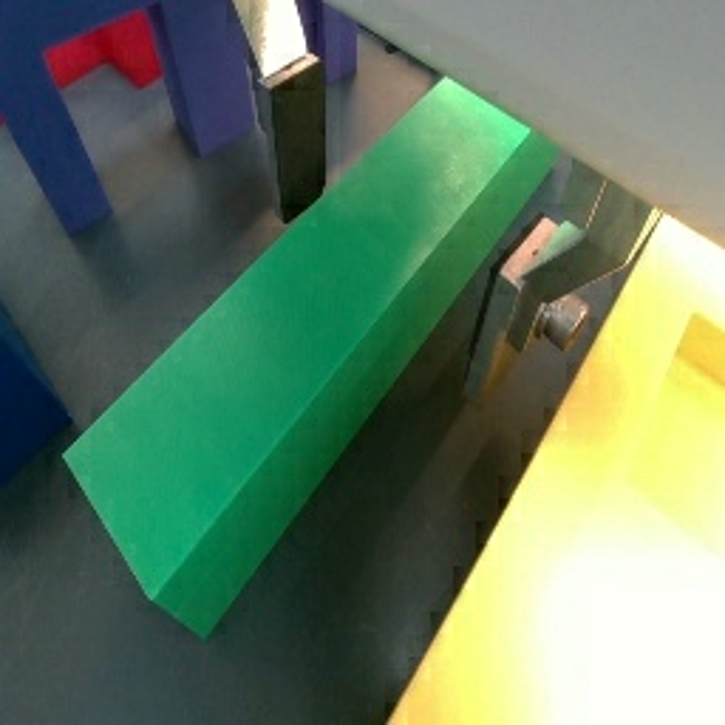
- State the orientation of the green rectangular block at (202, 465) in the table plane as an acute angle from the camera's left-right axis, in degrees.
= 49
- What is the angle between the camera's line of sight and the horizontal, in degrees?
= 56
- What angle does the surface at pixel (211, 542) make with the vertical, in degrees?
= 1
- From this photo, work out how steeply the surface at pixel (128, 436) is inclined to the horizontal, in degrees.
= 0
